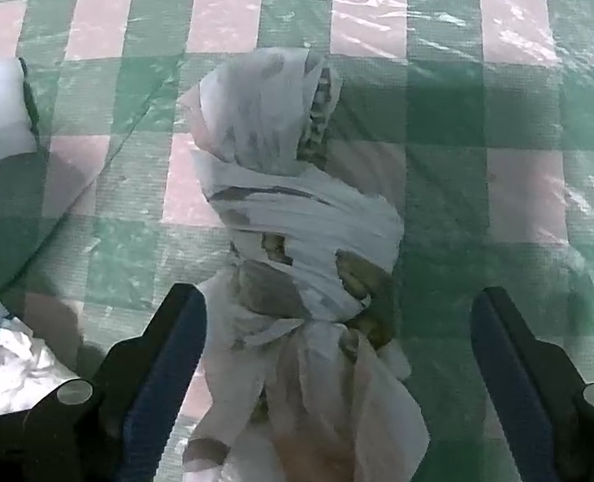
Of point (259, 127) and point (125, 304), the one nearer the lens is point (259, 127).
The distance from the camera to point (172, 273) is 183 millimeters.
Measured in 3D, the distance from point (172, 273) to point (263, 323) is 61 millimeters.
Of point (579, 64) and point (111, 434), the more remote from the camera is point (579, 64).
